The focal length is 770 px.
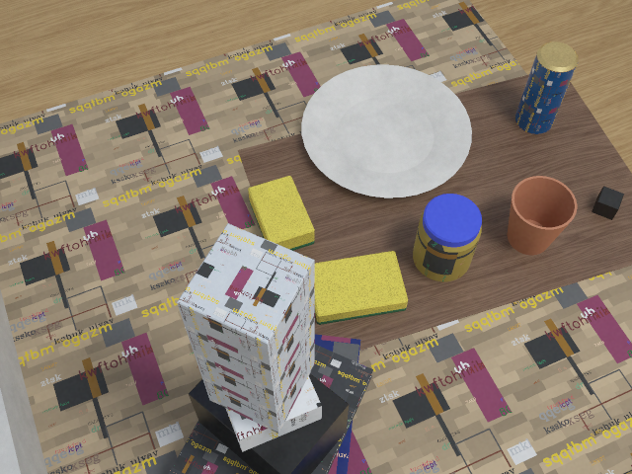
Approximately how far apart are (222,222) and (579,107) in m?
0.543

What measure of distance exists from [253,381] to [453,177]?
0.549m

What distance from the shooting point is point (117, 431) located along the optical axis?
0.875m

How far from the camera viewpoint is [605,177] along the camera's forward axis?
105.9 cm

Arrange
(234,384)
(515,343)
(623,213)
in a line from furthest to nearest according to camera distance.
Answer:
(623,213), (515,343), (234,384)

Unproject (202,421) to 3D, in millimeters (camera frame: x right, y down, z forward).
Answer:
(-118, 192, 807)

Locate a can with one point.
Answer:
(546, 87)

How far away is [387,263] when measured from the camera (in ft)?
3.142

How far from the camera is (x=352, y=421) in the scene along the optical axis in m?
0.852

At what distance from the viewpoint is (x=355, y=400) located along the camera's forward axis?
2.763 ft

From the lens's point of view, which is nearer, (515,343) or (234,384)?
(234,384)

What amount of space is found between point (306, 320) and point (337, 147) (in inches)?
19.81

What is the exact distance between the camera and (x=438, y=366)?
0.916 metres

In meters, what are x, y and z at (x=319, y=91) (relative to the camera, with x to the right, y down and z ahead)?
(0.005, -0.210, 1.115)

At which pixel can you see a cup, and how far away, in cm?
(539, 209), 100.0 cm

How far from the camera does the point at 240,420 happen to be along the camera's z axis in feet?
2.295

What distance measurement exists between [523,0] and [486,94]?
5.002 ft

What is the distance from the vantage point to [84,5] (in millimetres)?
2477
